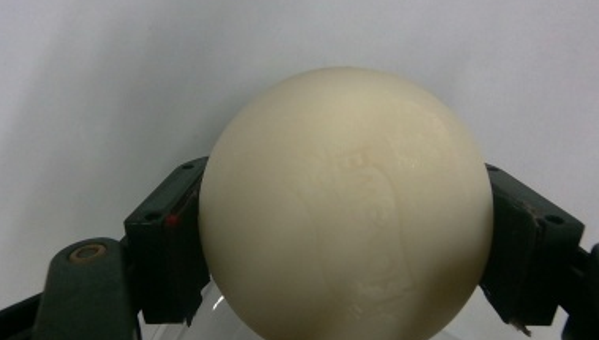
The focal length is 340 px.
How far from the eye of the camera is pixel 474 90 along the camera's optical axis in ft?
0.427

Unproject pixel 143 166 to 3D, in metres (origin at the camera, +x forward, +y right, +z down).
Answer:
(0.138, -0.063, -0.001)

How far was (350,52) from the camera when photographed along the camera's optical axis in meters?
0.130

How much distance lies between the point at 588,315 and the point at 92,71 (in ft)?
0.541

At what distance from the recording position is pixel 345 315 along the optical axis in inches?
2.88

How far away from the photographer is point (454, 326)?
143 mm

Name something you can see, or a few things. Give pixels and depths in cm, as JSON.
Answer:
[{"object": "smooth cream ball", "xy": [346, 209], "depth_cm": 6.9}]

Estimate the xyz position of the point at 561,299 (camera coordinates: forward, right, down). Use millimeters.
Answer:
(69, 54, 27)

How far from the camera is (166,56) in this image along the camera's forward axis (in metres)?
0.132

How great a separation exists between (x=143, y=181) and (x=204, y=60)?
5.4cm

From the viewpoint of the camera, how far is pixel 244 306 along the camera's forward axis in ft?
0.253

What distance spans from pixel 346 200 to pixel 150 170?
9.8 cm

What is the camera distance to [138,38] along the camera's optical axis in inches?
5.16

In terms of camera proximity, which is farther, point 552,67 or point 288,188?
point 552,67

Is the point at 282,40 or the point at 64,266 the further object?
the point at 282,40

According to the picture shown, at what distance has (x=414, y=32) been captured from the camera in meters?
0.128

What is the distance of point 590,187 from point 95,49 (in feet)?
0.661
